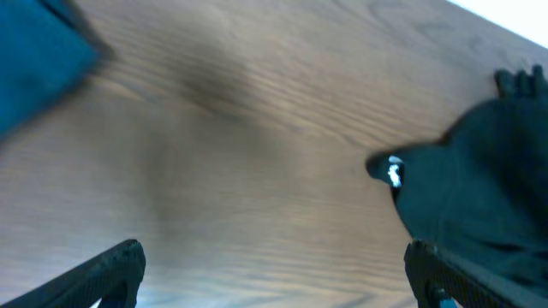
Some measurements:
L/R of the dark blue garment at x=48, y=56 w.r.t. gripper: Left.
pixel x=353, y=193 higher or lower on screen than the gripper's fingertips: Higher.
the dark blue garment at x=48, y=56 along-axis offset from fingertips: 13.5 cm.
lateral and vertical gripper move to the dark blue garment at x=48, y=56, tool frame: 16.1 cm left and 4.9 cm up.
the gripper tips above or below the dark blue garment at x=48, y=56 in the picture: Below.
